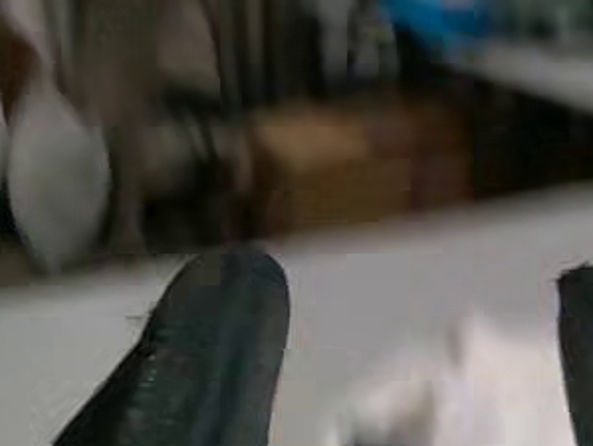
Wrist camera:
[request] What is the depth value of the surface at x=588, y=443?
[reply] about 9.3 cm
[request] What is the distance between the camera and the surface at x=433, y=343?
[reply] about 58.3 cm
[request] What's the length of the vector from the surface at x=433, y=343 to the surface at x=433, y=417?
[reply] about 14.1 cm
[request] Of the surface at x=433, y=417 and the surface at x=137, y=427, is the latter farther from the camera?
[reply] no
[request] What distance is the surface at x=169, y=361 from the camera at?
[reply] about 7.3 cm
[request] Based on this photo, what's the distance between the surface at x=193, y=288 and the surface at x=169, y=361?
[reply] about 1.3 cm
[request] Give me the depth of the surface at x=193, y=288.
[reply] about 8.5 cm
